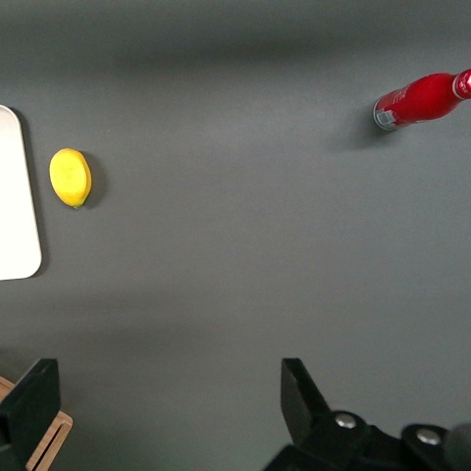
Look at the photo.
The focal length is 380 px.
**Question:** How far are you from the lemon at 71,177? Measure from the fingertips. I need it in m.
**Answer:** about 0.443m

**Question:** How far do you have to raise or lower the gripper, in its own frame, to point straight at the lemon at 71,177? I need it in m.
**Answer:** up: 0.087m

